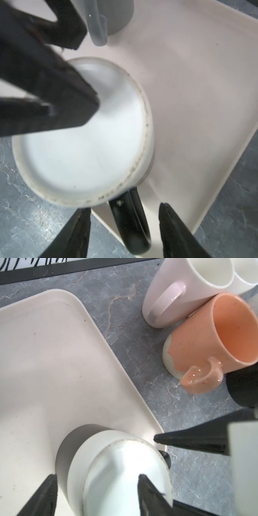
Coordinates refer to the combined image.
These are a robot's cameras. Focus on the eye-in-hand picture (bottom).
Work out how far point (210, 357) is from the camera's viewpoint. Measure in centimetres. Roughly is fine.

It's roughly 21cm from the lens.

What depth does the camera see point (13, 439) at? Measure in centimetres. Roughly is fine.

That's 15cm.

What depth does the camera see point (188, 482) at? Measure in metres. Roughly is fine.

About 0.26m from the camera.

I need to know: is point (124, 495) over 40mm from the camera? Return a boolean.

true

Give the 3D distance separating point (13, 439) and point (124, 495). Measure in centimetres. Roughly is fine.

About 14cm, straight-line.

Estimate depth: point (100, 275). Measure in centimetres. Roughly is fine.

26cm.

